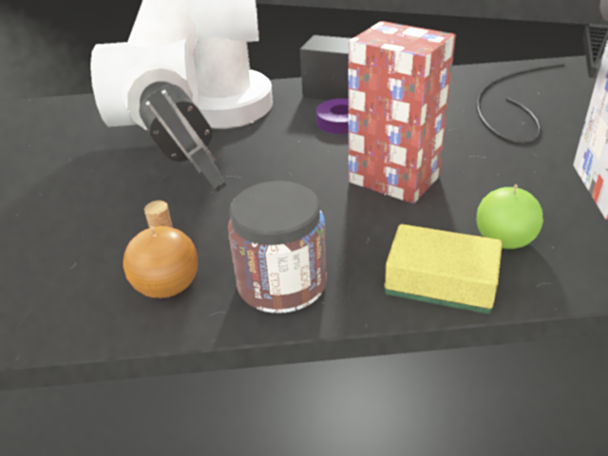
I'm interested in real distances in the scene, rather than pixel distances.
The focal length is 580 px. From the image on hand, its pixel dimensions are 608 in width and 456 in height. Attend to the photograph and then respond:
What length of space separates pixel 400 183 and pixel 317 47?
298 mm

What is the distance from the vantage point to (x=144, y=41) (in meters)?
0.718

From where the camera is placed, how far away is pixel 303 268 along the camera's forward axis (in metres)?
0.498

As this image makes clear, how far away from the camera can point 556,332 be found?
1.707 ft

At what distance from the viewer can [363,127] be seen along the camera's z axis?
637 mm

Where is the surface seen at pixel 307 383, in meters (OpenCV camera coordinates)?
(0.008, 0.369, 1.376)

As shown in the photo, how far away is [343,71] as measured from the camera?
2.742 feet

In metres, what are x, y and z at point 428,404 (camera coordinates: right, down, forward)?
(0.284, 0.400, 1.315)

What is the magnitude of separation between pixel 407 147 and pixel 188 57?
12.54 inches

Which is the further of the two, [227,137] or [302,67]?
[302,67]

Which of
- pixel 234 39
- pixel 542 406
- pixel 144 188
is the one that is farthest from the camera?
pixel 542 406

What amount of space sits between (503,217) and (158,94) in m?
0.359

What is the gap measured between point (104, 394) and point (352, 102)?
1.061 metres

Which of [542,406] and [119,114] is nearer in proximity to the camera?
[119,114]

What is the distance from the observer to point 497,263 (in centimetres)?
51.2

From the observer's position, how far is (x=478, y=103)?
830 mm

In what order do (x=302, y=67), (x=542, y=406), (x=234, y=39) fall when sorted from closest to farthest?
(x=234, y=39), (x=302, y=67), (x=542, y=406)

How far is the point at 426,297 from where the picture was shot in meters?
0.528

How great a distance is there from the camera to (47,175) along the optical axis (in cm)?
73.9

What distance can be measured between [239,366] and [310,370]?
0.923 meters

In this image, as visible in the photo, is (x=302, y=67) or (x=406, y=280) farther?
(x=302, y=67)

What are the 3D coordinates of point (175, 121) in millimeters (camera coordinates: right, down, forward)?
(-123, -102, 555)
